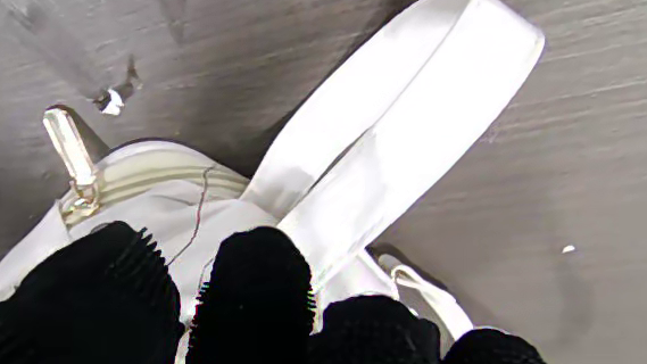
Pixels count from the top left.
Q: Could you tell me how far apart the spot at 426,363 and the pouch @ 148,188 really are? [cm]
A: About 14.2 cm apart.
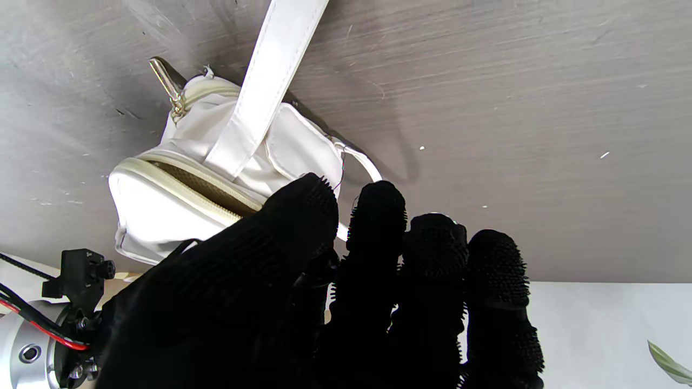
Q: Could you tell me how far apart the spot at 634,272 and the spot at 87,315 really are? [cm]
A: About 72.5 cm apart.
